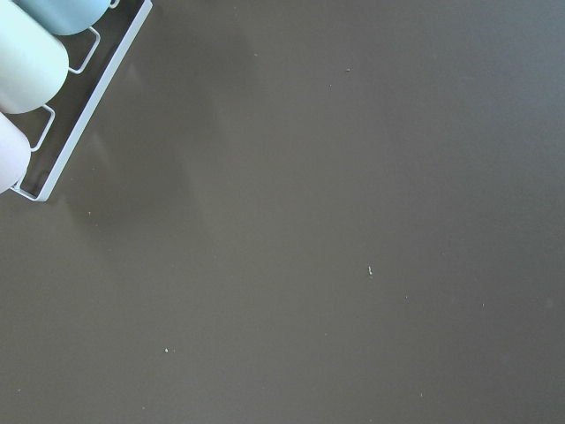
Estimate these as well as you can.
<question>what is distance of the cup rack at (76,138) to the camera
I need it in centimeters. Roughly is fine. Leave out the unit.</question>
<answer>40</answer>
<question>Now determine: point (362,199) or point (83,14), which is farther from the camera?</question>
<answer>point (362,199)</answer>
<question>How far is point (240,155) from where the picture was taken, in centimeters? Roughly is fine. Leave out the unit.</question>
<answer>39</answer>
<question>Tell me how far into the scene point (529,406) sits, measured from the camera. I need it in centimeters. Roughly is fine. Leave out the unit.</question>
<answer>37</answer>
<question>In this picture, how far from the camera is point (396,63), in centimeters? Roughly is fine. Leave out the unit.</question>
<answer>39</answer>
